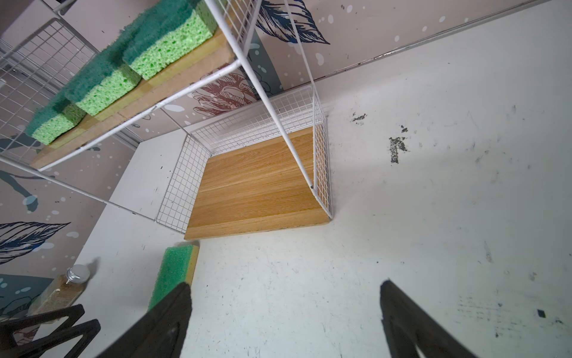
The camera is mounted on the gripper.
The way the green sponge at <179, 25> must go, vertically in the frame, to land at the dark-green sponge at <179, 257> is down.
To bring the green sponge at <179, 25> to the horizontal middle of the image, push it to the right.
the green sponge at <179, 25> is the destination; in depth from the camera, the dark-green sponge at <179, 257> goes closer
The correct sideways move for the gripper to line up with the dark-green sponge at <179, 257> is to the left.
